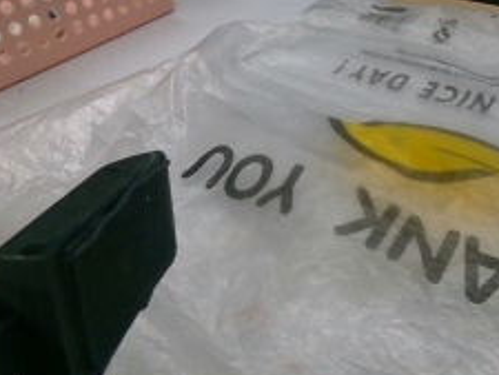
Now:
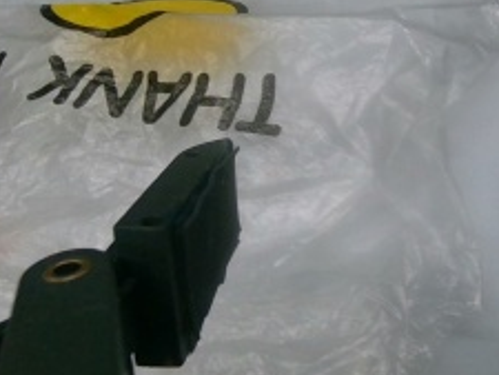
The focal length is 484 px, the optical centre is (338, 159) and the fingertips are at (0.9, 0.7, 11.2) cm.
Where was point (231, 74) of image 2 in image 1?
out of view
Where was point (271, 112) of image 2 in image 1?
out of view
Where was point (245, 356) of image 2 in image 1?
out of view
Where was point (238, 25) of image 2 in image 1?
out of view
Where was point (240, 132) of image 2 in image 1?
out of view
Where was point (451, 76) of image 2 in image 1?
out of view
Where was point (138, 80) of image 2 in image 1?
[453, 242]
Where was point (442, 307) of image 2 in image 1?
out of view
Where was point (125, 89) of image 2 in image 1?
[438, 249]
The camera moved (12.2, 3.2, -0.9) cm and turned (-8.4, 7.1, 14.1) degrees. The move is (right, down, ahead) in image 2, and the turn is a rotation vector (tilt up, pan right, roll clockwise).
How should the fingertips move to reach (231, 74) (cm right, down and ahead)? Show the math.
In image 1: out of view, so can't triangulate
Depth ≈ 21.2 cm
Right of the camera = (x − centre x) × depth ÷ focal length = (231 − 338) × 21.2 ÷ 484 = -4.7 cm
Down from the camera = (y − centre y) × depth ÷ focal length = (74 − 159) × 21.2 ÷ 484 = -3.7 cm
From the fingertips = (right, down, depth) − fingertips = (-4.7, -3.7, 21.2) − (0.9, 0.7, 11.2) = (-5.6, -4.4, 10.0) cm
If I closed now, would that point be between the fingertips? no
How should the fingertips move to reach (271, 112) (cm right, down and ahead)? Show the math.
In image 1: out of view, so can't triangulate
Depth ≈ 19.9 cm
Right of the camera = (x − centre x) × depth ÷ focal length = (271 − 338) × 19.9 ÷ 484 = -2.8 cm
Down from the camera = (y − centre y) × depth ÷ focal length = (112 − 159) × 19.9 ÷ 484 = -1.9 cm
From the fingertips = (right, down, depth) − fingertips = (-2.8, -1.9, 19.9) − (0.9, 0.7, 11.2) = (-3.7, -2.6, 8.7) cm
If I closed now, would that point be between the fingertips? no
